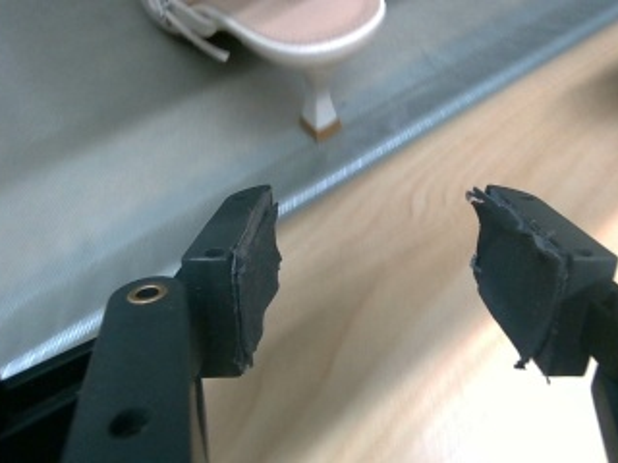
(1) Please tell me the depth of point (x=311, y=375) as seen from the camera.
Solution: That's 6.7in.
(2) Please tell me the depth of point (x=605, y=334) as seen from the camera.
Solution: That's 2.8in.
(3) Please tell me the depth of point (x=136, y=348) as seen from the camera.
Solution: That's 2.6in.
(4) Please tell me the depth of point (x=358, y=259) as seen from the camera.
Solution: That's 7.4in.
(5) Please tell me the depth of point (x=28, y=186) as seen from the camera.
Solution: That's 8.2in.
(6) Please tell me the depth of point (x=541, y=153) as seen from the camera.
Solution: That's 8.1in.
